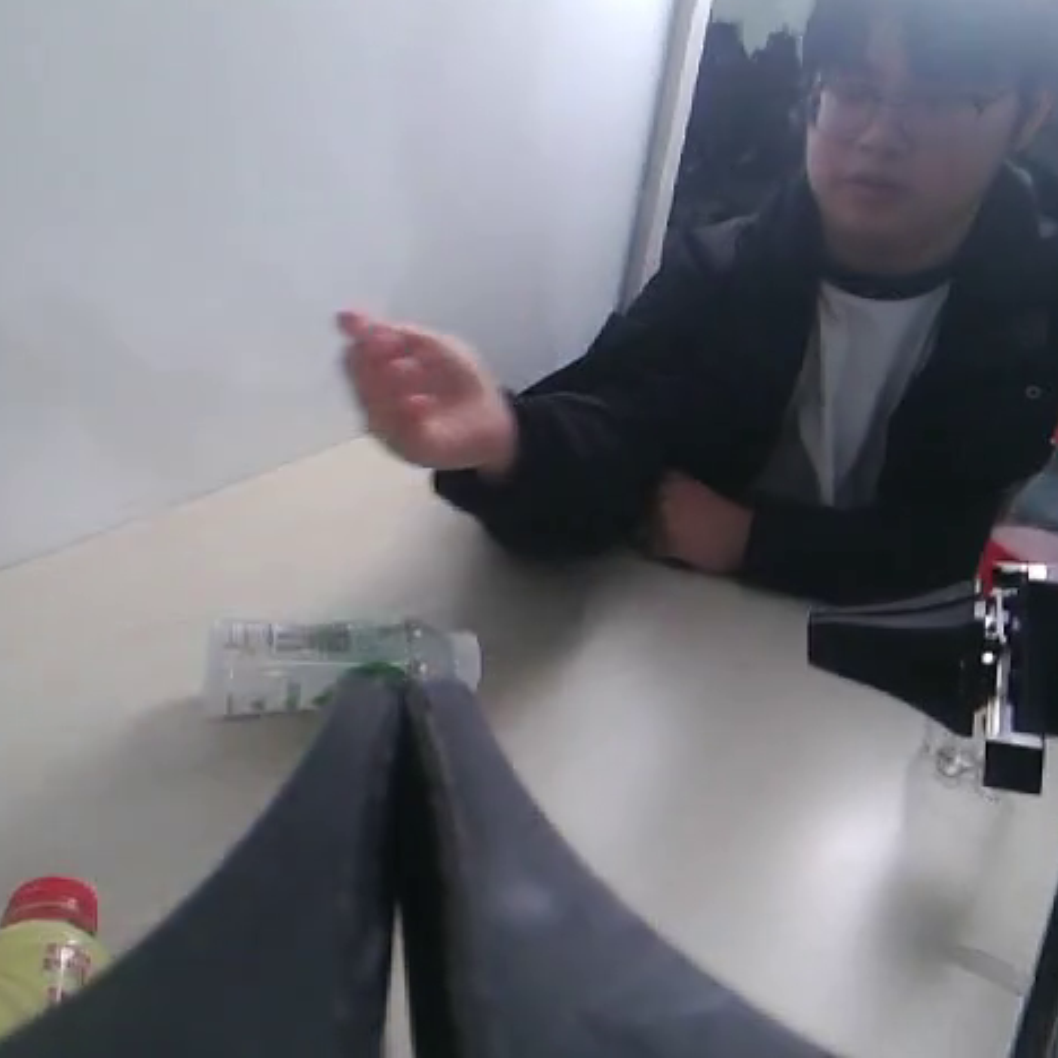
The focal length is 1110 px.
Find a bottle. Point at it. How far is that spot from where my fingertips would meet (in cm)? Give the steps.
Where the fingertips would meet: at (415, 761), depth ≈ 12.0 cm
Bottle: at (265, 668), depth ≈ 68.9 cm
Forward = object depth − fingertip depth = 68.9 − 12.0 = 56.9 cm
Right of the fingertips ≈ -8.5 cm
Down from the fingertips ≈ 9.4 cm
Distance = √(forward² + right² + down²) = √(56.9² + (-8.5)² + 9.4²) = 58.3 cm
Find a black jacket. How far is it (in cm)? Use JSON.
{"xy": [683, 385], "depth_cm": 97.3}
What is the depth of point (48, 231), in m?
0.792
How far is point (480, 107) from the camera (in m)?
1.190
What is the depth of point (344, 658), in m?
0.698
